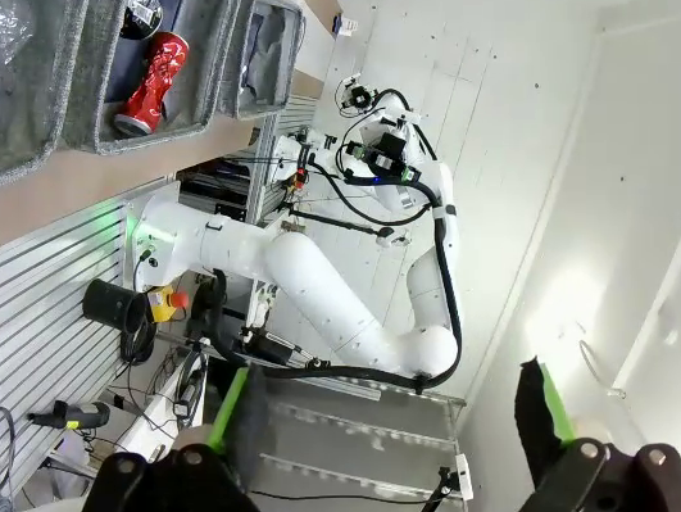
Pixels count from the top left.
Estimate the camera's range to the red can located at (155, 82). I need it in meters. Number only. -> 0.48
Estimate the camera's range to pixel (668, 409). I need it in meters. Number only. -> 1.62
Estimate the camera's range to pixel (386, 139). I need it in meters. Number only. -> 0.92
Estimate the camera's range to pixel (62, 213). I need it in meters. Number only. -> 0.45
